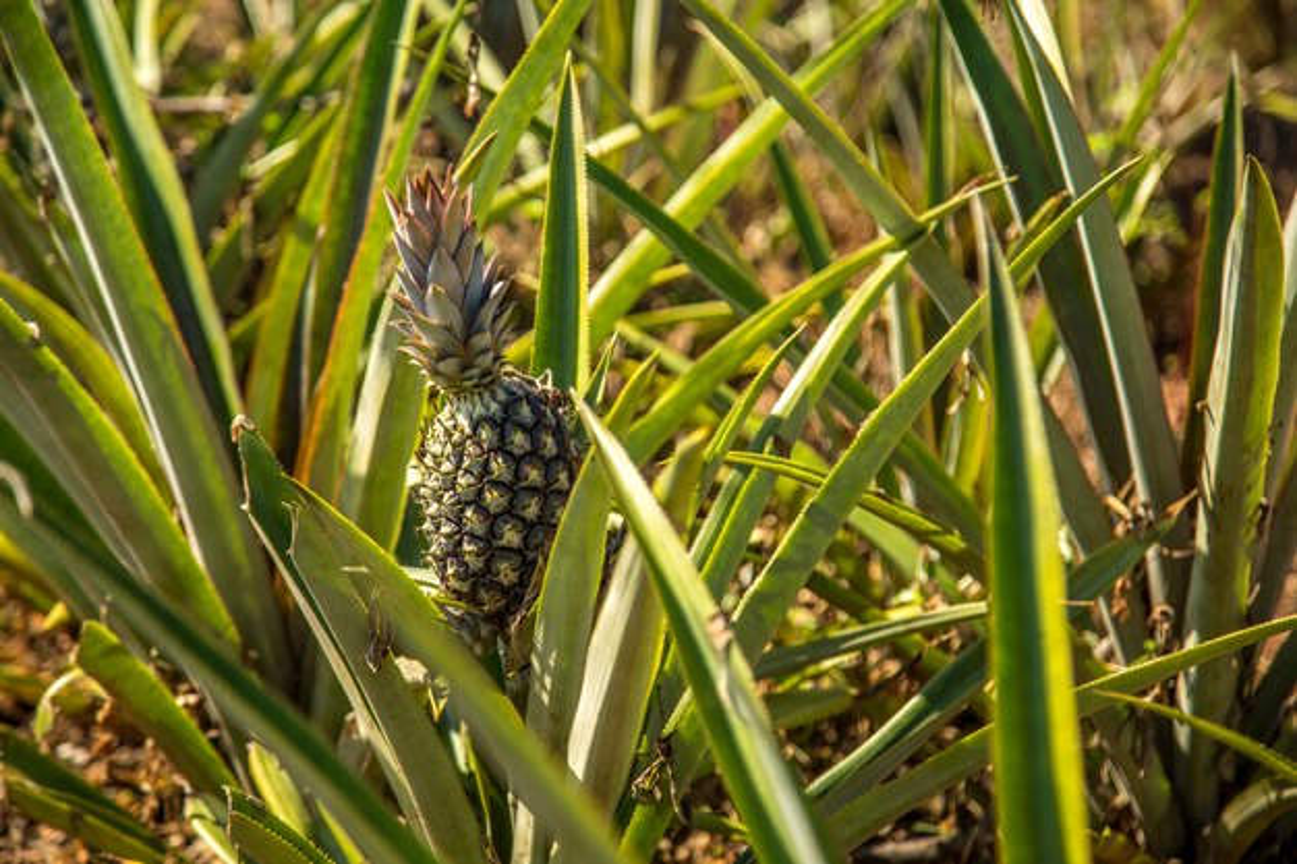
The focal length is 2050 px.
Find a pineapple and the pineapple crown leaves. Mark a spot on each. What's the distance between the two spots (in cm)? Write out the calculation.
Pineapple: at (475, 421), depth ≈ 114.4 cm
Pineapple crown leaves: at (448, 286), depth ≈ 112.7 cm
Difference across the image ≈ 7.5 cm
Depth difference = 114.4 − 112.7 = 1.7 cm
Total distance = √(difference across the image² + depth difference²) = √(7.5² + 1.7²) = 7.7 cm
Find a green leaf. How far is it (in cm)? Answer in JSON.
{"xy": [1233, 471], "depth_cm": 125.6}
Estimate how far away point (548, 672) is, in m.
1.14
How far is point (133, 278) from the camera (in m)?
1.38
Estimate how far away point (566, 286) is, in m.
1.27
